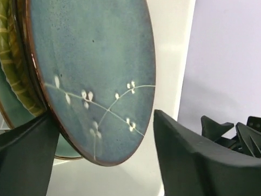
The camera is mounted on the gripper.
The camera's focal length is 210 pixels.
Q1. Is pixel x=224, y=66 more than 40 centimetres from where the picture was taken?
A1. yes

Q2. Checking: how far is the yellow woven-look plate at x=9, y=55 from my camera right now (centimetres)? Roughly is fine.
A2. 12 centimetres

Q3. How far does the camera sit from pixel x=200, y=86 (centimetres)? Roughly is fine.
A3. 82 centimetres

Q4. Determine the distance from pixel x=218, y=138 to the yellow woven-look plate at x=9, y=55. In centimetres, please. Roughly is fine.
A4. 52 centimetres

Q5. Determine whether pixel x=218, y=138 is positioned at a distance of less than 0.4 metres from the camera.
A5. no

